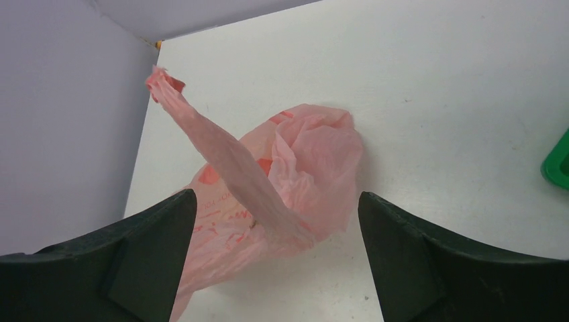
Along the image's horizontal axis, which side of the jaws does the plastic bag at (257, 189) fall on?
A. left
B. right
Answer:
A.
In this image, would the plastic bag at (257, 189) be right or left of the green tray at (555, 164)?
A. right
B. left
Answer:
B.
After a forward step of 40 mm, would the gripper's fingertips sit short of the plastic bag at (257, 189)?
A. No
B. Yes
Answer:
A.
